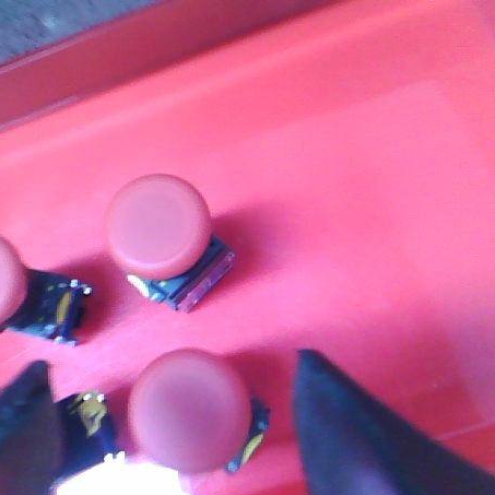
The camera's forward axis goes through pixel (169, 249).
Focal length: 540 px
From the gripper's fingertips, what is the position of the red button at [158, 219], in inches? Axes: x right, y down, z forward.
(-0.3, -1.7, 2.7)

